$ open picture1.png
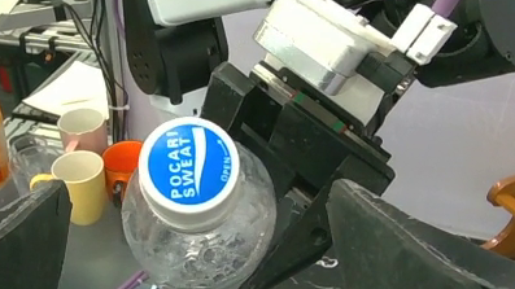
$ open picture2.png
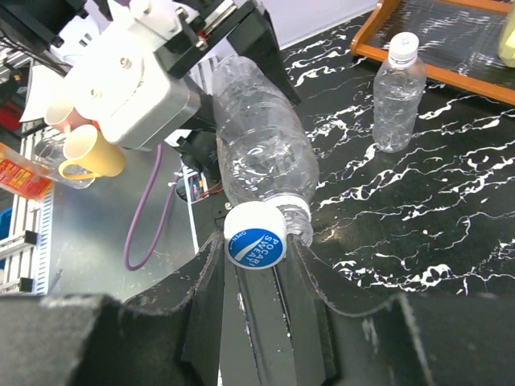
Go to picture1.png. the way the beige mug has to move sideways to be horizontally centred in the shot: right.
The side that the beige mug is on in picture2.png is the left.
